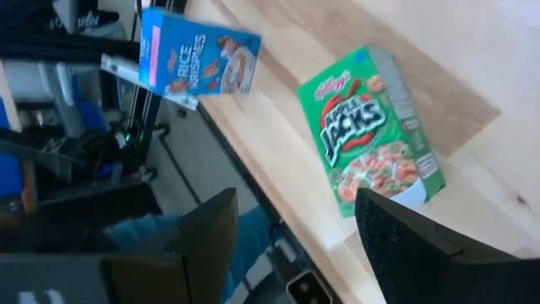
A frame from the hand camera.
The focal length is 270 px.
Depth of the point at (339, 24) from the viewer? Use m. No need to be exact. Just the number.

0.25

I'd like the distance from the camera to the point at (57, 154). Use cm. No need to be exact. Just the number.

50

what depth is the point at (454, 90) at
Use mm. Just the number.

195

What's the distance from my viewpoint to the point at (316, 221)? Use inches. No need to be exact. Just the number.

12

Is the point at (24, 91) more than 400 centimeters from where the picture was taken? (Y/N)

N

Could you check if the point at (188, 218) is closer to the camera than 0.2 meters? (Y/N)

Y

